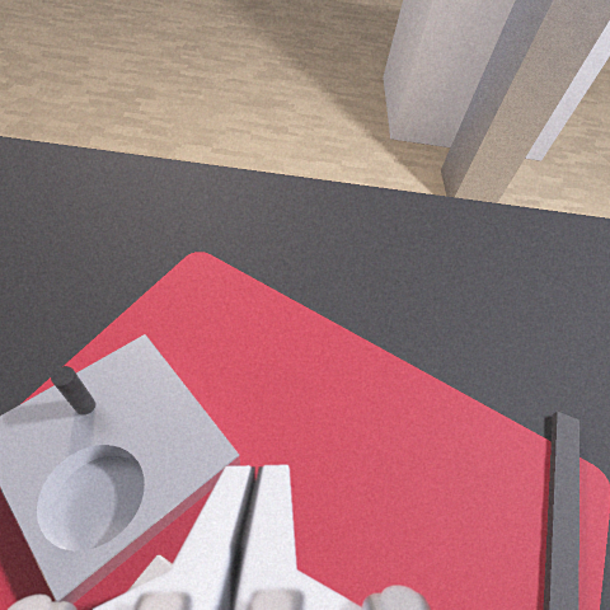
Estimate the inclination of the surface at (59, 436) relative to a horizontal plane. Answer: Around 0 deg
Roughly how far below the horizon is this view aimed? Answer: Around 53 deg
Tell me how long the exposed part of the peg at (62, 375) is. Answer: Around 3.2 centimetres
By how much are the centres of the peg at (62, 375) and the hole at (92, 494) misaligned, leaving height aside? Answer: Around 4.2 centimetres
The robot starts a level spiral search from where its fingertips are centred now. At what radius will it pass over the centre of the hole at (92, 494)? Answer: Around 7.4 centimetres
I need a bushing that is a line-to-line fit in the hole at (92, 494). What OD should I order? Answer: Around 4.3 centimetres
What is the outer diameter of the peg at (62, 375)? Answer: Around 0.9 centimetres
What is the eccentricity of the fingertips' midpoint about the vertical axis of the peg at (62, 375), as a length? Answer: Around 10.6 centimetres
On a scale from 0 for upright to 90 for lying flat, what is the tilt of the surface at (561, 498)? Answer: Around 88 deg
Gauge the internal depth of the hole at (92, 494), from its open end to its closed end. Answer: Around 1.7 centimetres
